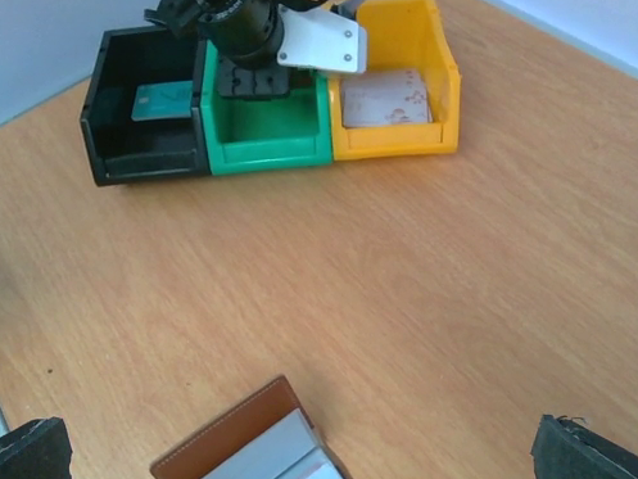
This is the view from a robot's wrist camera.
What do the fingertips have to move, sideways, up/down and forward/back, to reach the card holder at pixel x=225, y=470 in centimetres?
Answer:
left 4.9 centimeters, then down 19.3 centimeters, then forward 16.8 centimeters
